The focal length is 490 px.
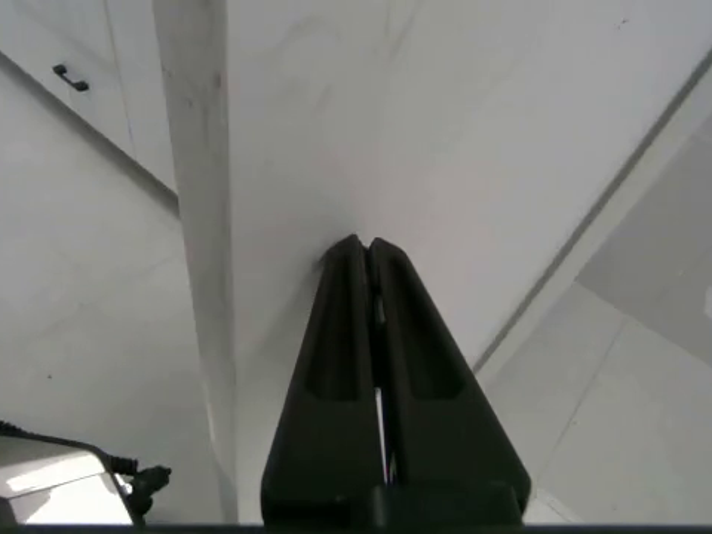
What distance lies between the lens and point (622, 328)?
93.4 centimetres

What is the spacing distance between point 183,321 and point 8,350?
0.275 m

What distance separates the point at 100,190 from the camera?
100.9 cm

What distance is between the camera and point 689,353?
0.915m

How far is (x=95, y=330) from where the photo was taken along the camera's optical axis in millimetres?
801

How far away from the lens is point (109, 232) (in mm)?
940

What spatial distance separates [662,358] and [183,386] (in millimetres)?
841

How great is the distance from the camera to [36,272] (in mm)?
861

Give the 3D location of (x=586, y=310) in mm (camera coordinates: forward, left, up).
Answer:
(955, -442, -85)

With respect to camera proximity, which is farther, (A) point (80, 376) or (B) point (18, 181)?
(B) point (18, 181)

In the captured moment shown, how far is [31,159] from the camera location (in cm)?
105.2

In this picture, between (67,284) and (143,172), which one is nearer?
(67,284)

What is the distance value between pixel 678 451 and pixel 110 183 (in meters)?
1.166

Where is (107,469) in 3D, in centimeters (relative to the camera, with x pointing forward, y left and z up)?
(45.1, 23.7, -19.3)

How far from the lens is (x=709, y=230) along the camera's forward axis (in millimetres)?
889

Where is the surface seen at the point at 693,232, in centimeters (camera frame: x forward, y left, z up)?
(90.6, -60.9, 6.3)

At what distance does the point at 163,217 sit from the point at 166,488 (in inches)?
20.94

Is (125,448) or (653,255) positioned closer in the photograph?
(125,448)

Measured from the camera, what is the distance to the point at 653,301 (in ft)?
3.249

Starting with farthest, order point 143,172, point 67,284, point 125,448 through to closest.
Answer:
point 143,172, point 67,284, point 125,448

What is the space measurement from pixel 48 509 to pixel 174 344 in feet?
1.301

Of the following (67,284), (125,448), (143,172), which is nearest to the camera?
(125,448)

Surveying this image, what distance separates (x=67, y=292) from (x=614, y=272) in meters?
1.064
